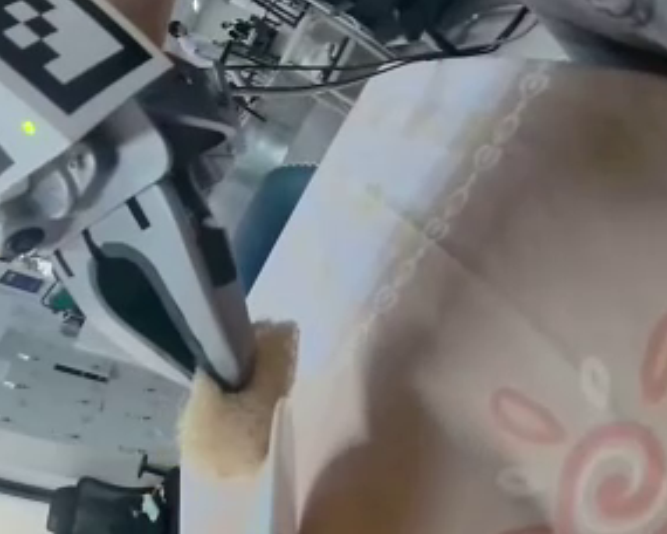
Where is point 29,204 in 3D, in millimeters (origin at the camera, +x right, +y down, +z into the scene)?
(-108, -30, 105)

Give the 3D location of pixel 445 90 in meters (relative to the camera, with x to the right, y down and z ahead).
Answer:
(0.084, -0.132, 0.264)

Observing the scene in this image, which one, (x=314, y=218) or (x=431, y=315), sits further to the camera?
(x=314, y=218)

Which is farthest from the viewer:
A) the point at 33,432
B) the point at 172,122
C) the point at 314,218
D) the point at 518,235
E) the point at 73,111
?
the point at 33,432

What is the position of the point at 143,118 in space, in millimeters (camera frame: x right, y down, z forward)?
(-58, -51, 106)

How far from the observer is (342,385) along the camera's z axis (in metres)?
0.212

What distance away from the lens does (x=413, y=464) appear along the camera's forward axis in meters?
0.143

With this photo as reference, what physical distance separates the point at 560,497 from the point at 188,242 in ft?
0.520

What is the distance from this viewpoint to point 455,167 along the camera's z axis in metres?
0.218

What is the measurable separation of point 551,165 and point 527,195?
0.019 m

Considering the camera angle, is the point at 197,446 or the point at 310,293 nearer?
the point at 197,446

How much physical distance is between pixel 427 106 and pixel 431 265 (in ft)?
0.477

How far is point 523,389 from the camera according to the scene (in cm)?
12.5

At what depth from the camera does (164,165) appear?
0.111m

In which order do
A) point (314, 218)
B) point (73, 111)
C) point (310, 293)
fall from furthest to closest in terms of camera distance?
point (314, 218)
point (310, 293)
point (73, 111)

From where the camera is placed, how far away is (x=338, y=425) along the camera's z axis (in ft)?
0.647

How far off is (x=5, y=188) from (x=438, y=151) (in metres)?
0.232

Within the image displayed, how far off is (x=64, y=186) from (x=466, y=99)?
23.9cm

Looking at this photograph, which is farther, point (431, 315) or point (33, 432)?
point (33, 432)

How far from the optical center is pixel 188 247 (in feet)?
0.417

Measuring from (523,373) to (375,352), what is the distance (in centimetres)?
8.9

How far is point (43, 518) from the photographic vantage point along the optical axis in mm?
1472

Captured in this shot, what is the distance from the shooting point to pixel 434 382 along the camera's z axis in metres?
0.159
